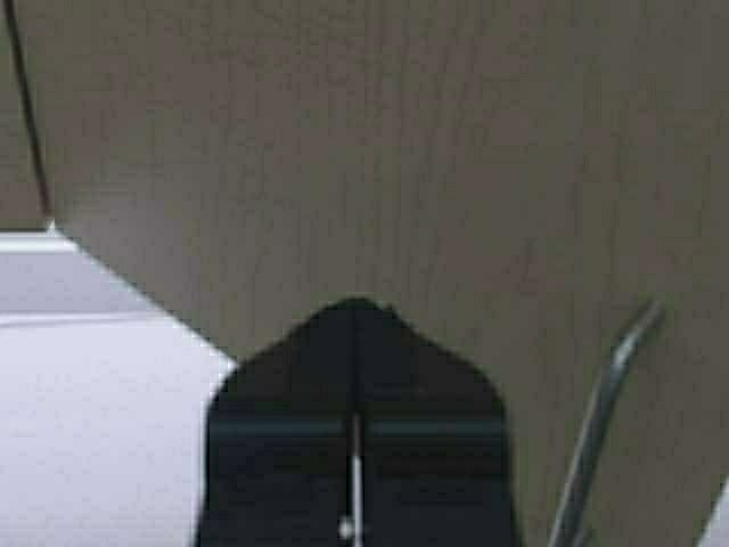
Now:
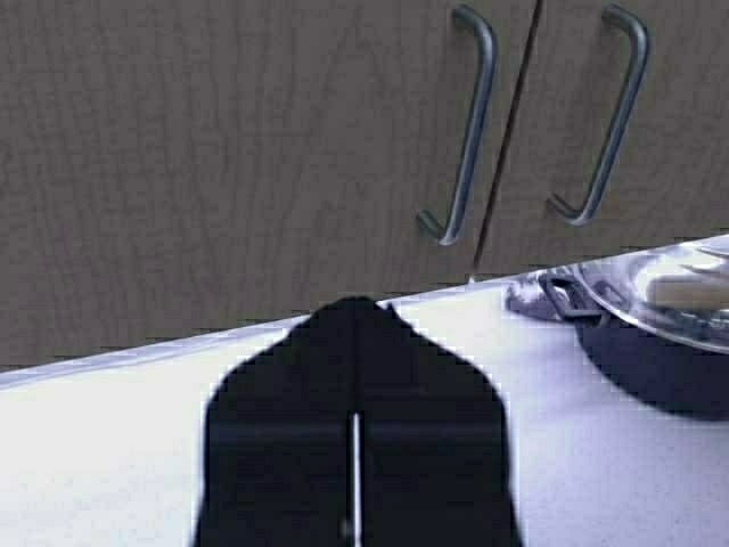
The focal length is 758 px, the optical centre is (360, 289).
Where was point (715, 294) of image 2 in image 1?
out of view
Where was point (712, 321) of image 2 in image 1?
out of view
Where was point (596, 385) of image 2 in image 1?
out of view
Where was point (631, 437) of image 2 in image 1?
out of view
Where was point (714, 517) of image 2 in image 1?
out of view
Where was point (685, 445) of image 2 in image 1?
out of view
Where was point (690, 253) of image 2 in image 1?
out of view
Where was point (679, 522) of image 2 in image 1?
out of view
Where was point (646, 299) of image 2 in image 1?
out of view
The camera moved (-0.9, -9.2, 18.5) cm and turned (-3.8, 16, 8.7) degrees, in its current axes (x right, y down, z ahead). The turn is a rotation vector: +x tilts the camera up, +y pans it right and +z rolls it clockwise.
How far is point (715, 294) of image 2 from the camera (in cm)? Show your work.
Match in image 1: out of view, so can't triangulate
Estimated depth: about 76.8 cm
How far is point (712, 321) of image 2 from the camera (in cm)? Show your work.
Match in image 1: out of view, so can't triangulate
Estimated depth: about 76.4 cm
